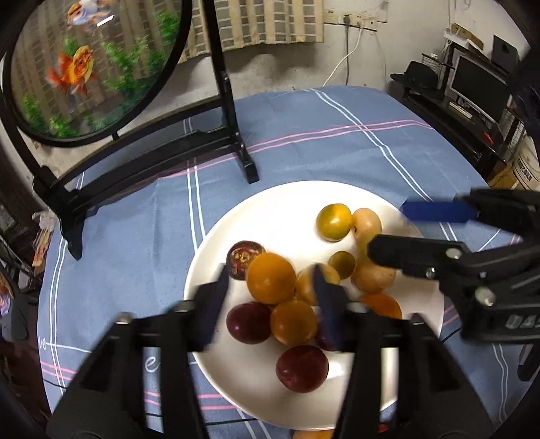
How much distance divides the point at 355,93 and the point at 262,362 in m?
0.557

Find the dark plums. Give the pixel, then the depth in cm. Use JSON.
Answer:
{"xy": [302, 368], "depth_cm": 11.8}

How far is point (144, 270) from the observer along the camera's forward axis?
215 mm

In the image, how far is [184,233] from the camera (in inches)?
9.69

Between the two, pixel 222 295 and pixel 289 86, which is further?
pixel 289 86

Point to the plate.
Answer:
[213, 269]

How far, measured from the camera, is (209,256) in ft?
0.642

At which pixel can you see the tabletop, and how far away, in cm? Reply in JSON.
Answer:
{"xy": [304, 135], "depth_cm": 32.8}

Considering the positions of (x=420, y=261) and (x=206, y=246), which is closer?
(x=420, y=261)

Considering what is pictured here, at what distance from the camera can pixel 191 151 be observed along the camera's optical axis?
0.957ft

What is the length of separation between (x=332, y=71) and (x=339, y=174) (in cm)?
88.4

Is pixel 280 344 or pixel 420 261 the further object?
pixel 280 344

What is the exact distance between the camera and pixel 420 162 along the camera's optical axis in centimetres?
27.2

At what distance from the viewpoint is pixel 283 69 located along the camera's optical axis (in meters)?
0.782

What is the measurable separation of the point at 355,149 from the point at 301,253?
19.6 centimetres

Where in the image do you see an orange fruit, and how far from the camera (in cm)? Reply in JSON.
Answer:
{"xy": [271, 279], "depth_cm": 16.3}

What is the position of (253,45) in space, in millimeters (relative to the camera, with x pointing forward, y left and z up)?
(657, 68, 707)

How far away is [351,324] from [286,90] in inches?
40.87

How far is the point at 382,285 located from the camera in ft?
0.535

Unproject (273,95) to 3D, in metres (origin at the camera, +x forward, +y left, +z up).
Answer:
(0.423, -0.010, 0.273)

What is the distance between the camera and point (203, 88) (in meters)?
0.757
